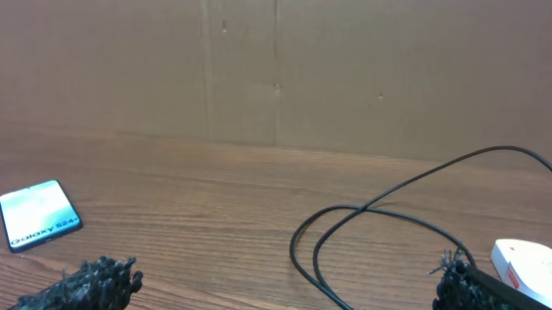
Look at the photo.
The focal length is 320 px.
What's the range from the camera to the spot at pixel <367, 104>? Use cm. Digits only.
59.0

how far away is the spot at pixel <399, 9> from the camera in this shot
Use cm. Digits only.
52.0

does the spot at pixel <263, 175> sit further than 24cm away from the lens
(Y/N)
Y

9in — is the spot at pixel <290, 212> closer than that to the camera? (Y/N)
N

